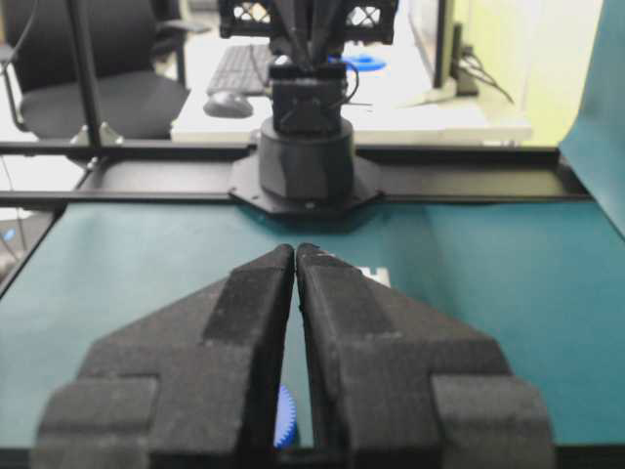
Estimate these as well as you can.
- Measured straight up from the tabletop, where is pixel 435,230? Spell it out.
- zero centimetres
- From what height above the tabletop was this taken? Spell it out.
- thirty-two centimetres
